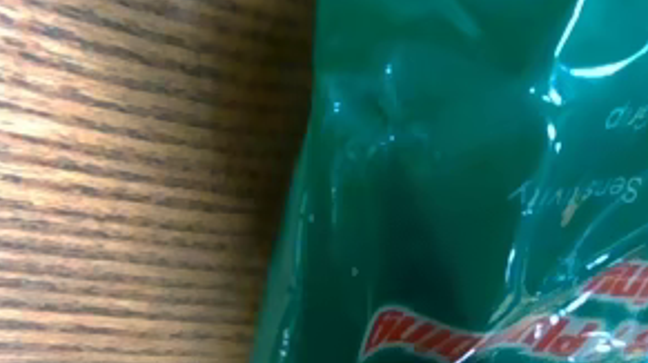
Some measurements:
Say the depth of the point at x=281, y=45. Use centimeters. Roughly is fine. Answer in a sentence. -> That's 7 centimeters.
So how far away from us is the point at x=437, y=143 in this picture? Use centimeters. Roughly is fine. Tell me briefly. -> Estimated at 7 centimeters.
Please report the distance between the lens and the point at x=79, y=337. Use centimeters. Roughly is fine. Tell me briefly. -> 8 centimeters.
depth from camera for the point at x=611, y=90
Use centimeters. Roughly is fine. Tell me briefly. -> Estimated at 7 centimeters.
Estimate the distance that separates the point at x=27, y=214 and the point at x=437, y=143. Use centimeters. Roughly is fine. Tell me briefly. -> Around 4 centimeters, point to point.
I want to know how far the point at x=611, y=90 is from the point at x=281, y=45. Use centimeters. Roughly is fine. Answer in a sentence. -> I get 3 centimeters.
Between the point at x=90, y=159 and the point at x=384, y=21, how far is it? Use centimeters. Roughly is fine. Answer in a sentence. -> I'd say 3 centimeters.
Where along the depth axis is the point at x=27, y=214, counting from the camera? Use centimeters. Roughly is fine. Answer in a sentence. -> It's about 7 centimeters away.
